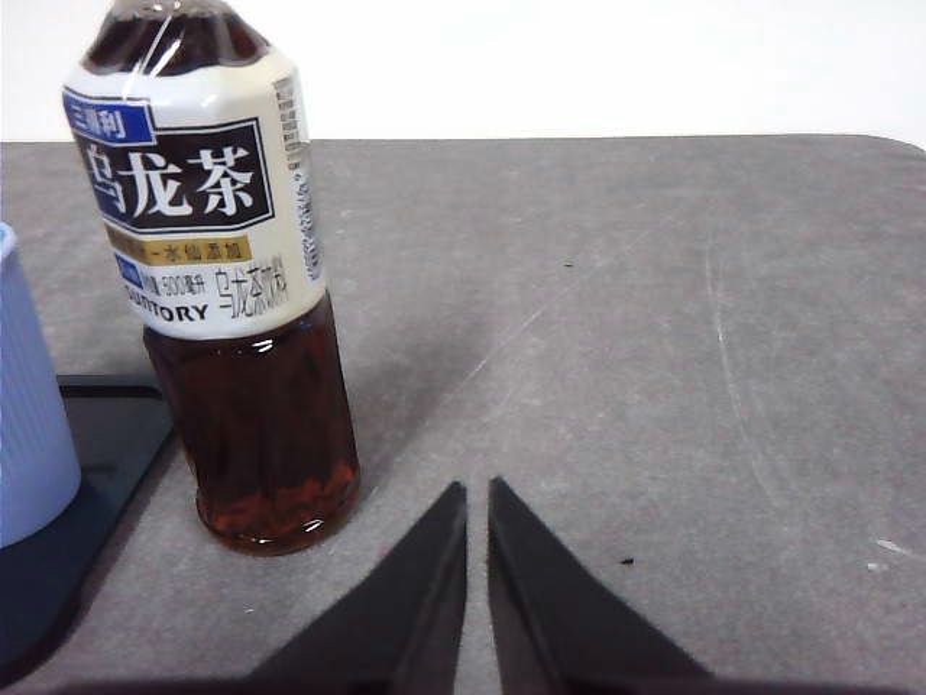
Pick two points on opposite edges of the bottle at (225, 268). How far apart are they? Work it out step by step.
Physical span ≈ 5.6 cm
Endpoints: (129, 299), (314, 240)
Span in pixels = √((314 - 129)² + (299 - 240)²) = 194 px
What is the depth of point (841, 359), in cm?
35.4
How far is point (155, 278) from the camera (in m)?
0.182
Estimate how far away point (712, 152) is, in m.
0.643
